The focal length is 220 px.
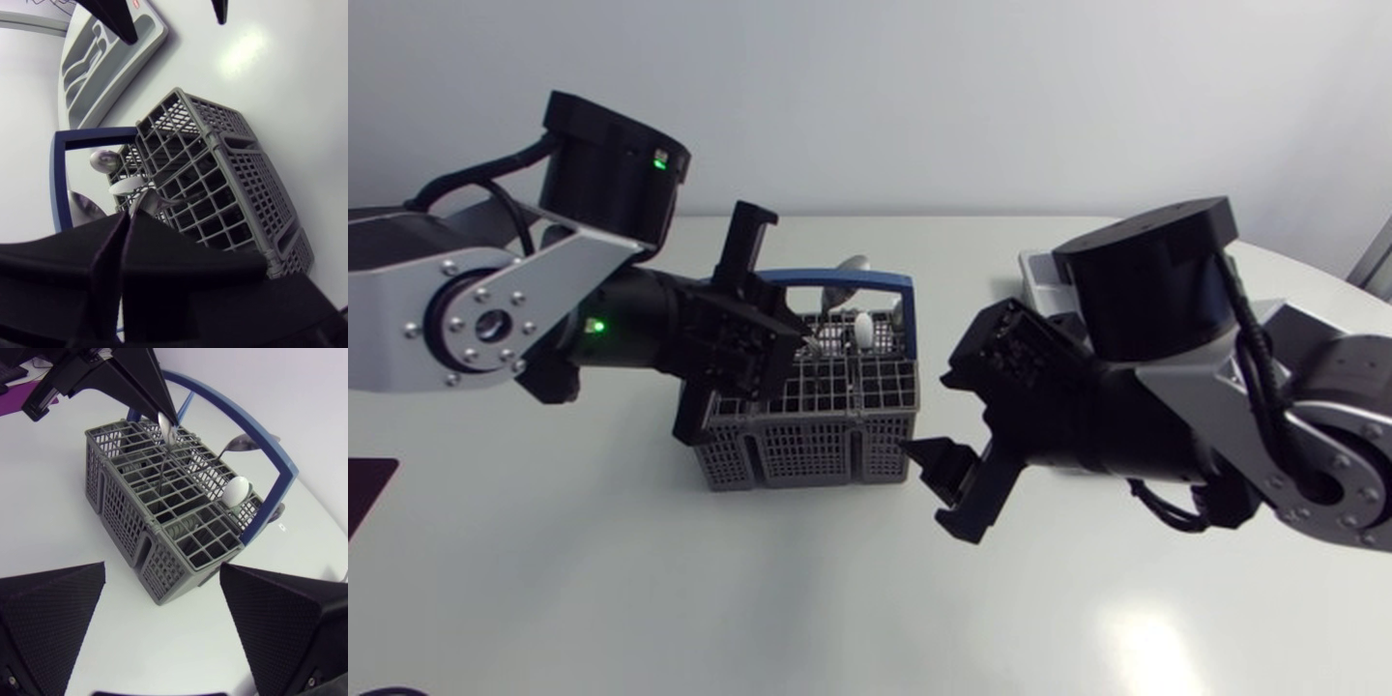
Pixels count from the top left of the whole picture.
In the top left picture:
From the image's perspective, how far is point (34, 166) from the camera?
62.9cm

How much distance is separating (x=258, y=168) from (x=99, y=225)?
6.56 inches

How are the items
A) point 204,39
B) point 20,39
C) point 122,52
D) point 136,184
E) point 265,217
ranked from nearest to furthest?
point 265,217
point 136,184
point 204,39
point 122,52
point 20,39

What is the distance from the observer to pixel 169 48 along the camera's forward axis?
1.093 feet

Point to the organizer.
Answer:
(100, 48)

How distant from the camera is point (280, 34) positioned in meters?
0.208

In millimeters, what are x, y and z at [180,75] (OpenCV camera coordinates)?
(14, -155, 325)

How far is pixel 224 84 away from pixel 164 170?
0.529 ft

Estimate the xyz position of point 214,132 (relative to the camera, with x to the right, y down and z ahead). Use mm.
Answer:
(30, -31, 159)

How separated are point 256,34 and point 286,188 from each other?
0.644 feet

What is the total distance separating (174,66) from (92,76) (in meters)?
0.212

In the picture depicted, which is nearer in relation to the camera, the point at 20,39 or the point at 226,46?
the point at 226,46

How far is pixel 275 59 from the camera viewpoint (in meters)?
0.220

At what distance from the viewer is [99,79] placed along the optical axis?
1.465 ft

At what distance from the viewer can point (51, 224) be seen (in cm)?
59.3

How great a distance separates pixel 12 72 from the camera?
701 millimetres

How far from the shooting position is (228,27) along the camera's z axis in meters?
0.255

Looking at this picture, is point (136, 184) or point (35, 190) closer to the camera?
point (136, 184)
